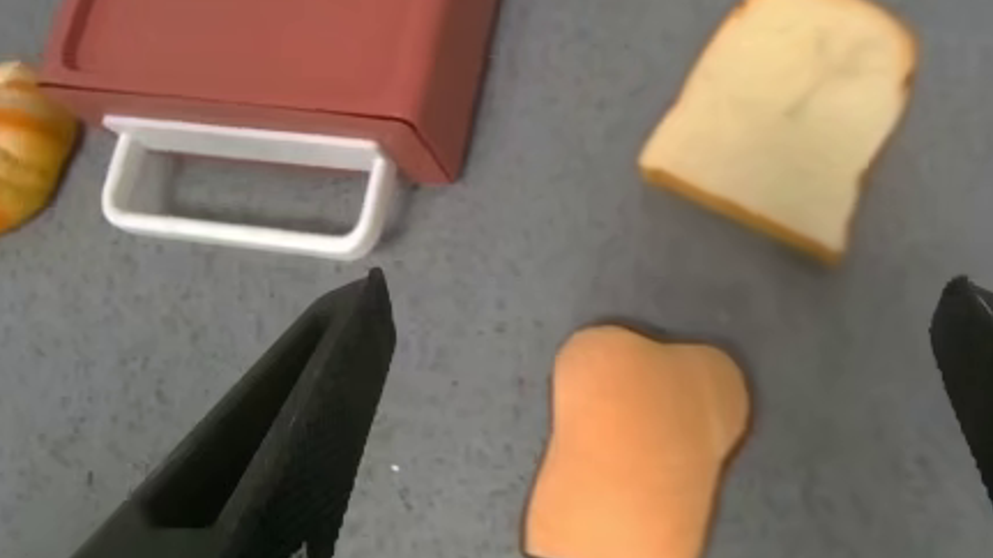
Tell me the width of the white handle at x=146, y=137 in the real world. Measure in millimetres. 57
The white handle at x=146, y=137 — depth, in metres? 0.383
